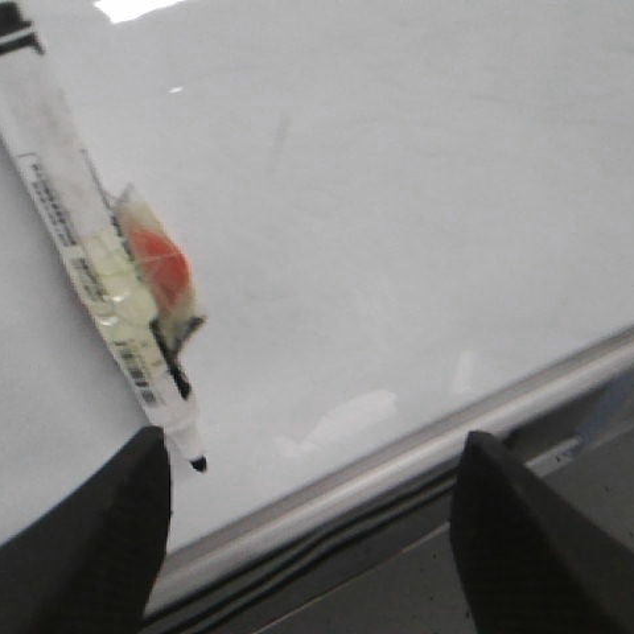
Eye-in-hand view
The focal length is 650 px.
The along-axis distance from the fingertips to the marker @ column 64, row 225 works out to 6.5 cm.
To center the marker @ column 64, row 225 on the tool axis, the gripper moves 6.2 cm left and 2.9 cm up.
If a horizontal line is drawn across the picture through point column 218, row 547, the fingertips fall above it.
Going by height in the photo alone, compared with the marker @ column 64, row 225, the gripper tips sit lower.
